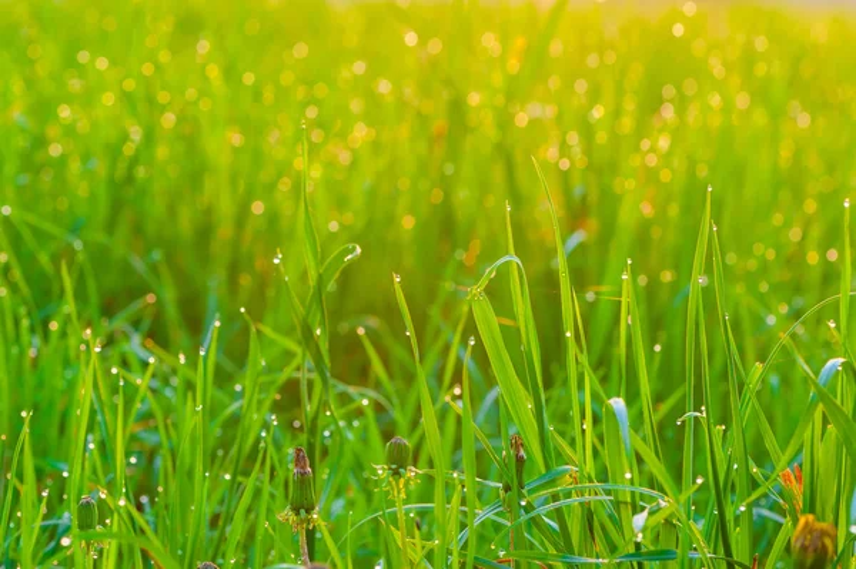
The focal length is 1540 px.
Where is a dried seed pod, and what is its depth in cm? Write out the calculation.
Pixel: (303, 484)
Edges: (298, 447), (304, 511)
Apparent span = sqrt((304 - 298)**2 + (511 - 447)**2) = 64 px
Physical span ~ 2.8 cm
Depth = focal length * physical span / apparent span = 1540 * 2.8 / 64 = 67.4 cm
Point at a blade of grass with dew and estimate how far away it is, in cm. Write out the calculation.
Pixel: (528, 348)
Edges: (505, 208), (548, 468)
Apparent span = sqrt((548 - 505)**2 + (468 - 208)**2) = 264 px
Physical span ~ 12.3 cm
Depth = focal length * physical span / apparent span = 1540 * 12.3 / 264 = 71.8 cm
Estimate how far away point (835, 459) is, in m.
0.717
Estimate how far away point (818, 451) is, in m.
0.713
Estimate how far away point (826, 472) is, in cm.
71.1
